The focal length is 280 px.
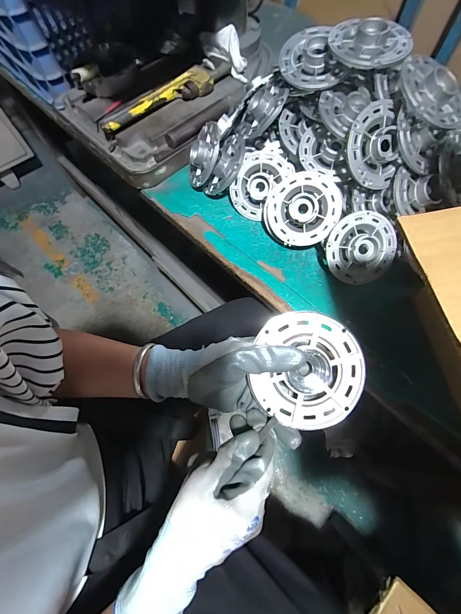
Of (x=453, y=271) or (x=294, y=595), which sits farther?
(x=294, y=595)

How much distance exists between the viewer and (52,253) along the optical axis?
1.359 meters

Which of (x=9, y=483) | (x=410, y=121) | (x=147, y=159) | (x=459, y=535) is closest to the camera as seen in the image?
(x=9, y=483)

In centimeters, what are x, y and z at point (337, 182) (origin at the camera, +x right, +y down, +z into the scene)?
(16.5, -19.3, 43.8)

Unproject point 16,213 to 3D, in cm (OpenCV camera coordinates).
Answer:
(-111.3, -48.9, 147.5)

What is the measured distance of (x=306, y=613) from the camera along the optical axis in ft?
1.291

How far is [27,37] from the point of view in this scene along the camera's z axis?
1.866 feet

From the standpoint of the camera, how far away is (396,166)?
41.4 cm

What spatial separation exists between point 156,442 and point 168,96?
0.633 meters

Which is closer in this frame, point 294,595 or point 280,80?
point 294,595

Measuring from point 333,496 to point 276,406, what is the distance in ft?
2.971

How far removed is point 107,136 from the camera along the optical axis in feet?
1.800

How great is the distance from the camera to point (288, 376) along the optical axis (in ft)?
0.881

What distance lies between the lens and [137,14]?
2.100 feet

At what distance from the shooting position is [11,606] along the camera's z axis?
0.188m

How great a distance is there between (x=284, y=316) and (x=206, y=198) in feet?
1.168

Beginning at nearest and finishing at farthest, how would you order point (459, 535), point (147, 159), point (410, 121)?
point (410, 121) → point (147, 159) → point (459, 535)

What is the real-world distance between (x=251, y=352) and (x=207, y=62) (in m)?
0.661

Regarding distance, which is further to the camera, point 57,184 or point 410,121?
point 57,184

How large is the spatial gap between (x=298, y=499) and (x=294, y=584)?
59.1 centimetres

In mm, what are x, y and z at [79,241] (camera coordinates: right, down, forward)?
(-733, -321, 1377)

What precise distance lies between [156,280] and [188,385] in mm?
1056

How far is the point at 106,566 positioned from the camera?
0.304 m
